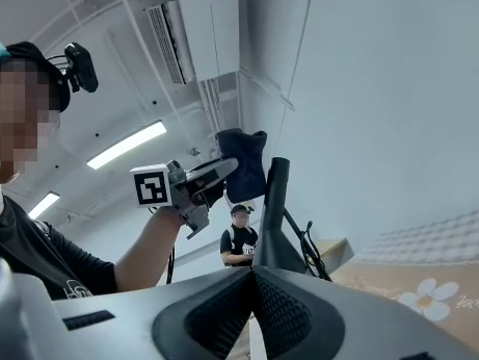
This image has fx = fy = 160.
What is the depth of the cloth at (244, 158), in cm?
32.5
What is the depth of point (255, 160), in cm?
31.9
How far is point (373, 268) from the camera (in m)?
0.571
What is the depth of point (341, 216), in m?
1.386
